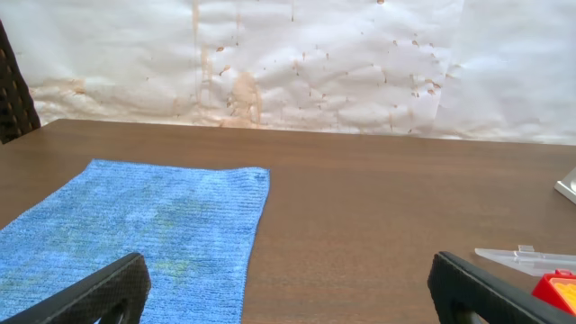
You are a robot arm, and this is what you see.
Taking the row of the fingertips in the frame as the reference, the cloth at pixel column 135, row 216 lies above it.
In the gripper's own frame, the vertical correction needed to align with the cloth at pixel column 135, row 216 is 14.7 centimeters down.
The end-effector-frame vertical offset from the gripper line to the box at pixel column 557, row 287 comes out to 11.3 centimeters down.
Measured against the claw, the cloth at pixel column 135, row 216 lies left.
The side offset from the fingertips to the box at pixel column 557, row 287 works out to 20.9 centimeters to the right.
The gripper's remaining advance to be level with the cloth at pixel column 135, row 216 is 21.1 centimeters.
